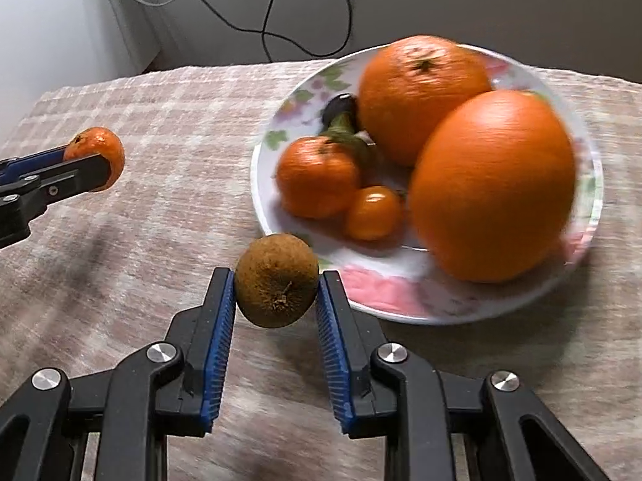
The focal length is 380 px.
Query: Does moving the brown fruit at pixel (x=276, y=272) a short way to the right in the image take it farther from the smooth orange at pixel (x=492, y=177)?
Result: no
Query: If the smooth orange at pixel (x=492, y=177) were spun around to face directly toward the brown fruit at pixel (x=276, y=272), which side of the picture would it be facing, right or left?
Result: left
